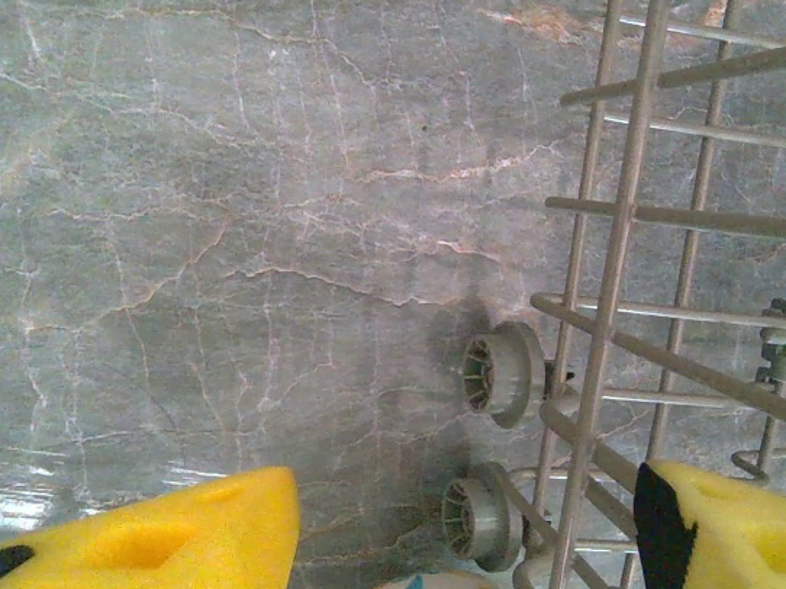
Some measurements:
(1) What distance along the pointing axis separates the jaws from the dish rack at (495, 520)?
Solution: 60mm
(2) From the jaws, how far left or right is the dish rack?
Solution: right: 10mm
